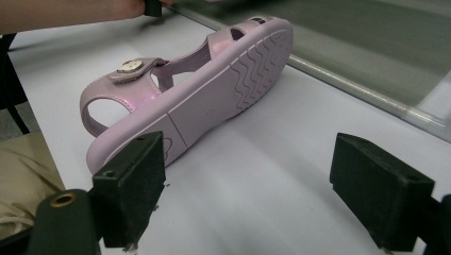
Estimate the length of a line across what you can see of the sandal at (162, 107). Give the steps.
Actual size ≈ 16.4 cm
Endpoints: (91, 133), (285, 64)
Apparent size = √((285 - 91)² + (133 - 64)²) = 206 px
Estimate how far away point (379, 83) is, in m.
0.206
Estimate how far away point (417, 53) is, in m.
0.229
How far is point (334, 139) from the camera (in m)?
0.173
